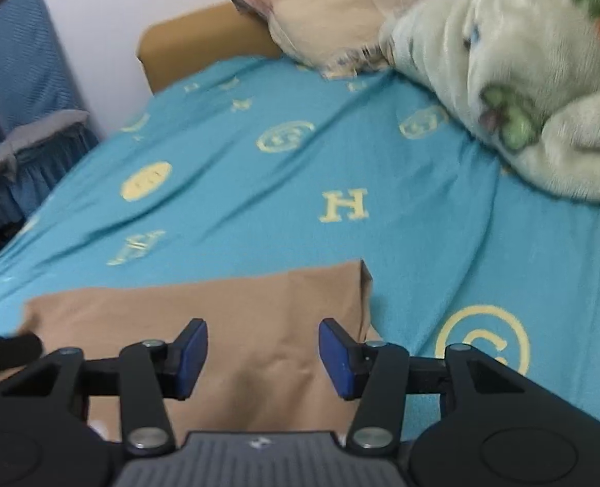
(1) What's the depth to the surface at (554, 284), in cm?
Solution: 23.3 cm
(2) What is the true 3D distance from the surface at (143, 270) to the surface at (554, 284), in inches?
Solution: 13.0 in
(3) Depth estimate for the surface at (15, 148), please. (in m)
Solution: 0.809 m
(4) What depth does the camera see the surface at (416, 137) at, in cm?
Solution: 45.8 cm
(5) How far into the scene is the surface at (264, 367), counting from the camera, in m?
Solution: 0.204 m
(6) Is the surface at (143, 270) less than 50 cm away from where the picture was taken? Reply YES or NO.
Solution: YES
